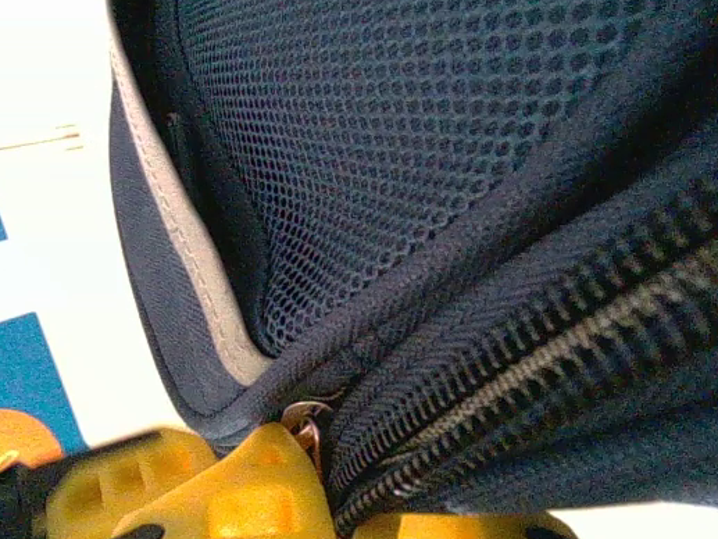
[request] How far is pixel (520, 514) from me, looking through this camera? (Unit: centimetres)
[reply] Estimated at 6.6cm.
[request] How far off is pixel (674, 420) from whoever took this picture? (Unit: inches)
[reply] Roughly 2.2in.
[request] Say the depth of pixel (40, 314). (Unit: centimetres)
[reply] It's roughly 74.1cm from the lens.
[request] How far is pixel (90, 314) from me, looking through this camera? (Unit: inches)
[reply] About 30.4in from the camera.
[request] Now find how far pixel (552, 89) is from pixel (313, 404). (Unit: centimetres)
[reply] ~5.9cm
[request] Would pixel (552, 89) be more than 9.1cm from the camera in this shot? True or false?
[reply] False.
